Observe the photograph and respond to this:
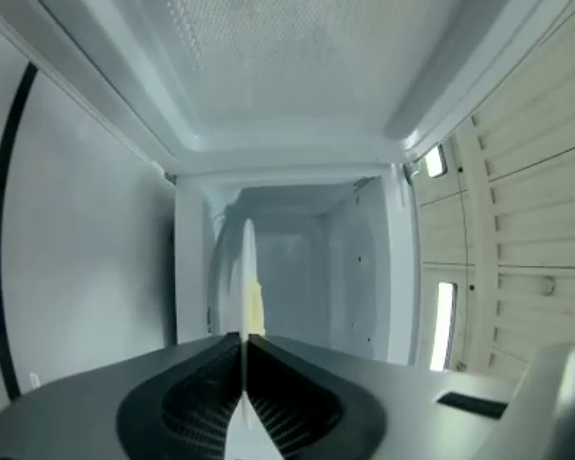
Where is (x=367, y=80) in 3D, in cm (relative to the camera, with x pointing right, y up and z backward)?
(5.0, 8.6, -11.5)

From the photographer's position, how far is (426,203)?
8.364ft

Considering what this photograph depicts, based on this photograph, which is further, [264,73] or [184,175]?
[184,175]

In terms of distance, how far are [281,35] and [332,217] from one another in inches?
13.08

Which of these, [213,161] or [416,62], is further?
[213,161]

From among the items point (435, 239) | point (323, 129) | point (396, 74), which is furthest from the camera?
point (435, 239)

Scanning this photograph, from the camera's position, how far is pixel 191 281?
0.178m

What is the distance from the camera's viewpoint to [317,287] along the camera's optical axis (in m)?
0.419

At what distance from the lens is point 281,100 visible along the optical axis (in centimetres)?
12.6

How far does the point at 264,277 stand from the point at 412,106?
355mm

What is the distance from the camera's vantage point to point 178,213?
0.183 m

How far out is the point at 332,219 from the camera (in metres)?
0.399

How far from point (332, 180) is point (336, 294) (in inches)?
10.14

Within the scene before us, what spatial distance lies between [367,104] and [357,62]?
0.118 feet

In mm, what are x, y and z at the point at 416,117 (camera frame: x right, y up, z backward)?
(91, 75, -136)

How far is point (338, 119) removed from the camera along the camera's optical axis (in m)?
0.146

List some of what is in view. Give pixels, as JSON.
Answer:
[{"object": "plate", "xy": [248, 275]}]

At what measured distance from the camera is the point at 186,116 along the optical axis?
0.124 meters
